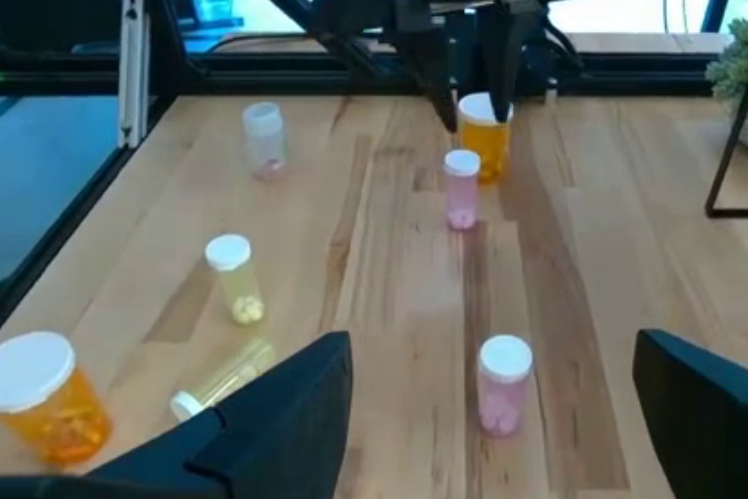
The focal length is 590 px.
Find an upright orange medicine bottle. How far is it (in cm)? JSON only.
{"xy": [485, 138], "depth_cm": 49.2}
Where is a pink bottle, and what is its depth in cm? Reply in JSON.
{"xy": [503, 402], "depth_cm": 31.1}
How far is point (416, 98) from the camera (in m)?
0.64
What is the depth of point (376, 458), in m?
0.32
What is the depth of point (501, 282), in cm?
42.8
